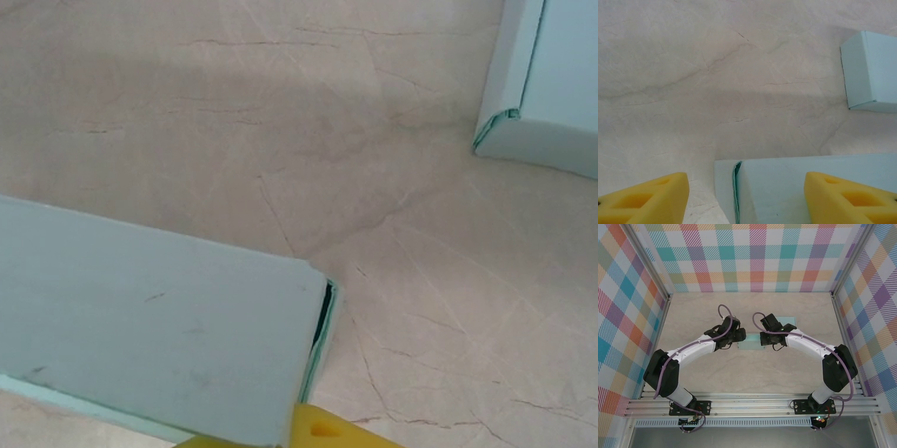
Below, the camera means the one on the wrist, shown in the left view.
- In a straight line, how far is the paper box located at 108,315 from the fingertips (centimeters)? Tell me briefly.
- Around 4.3 cm, I'd say.
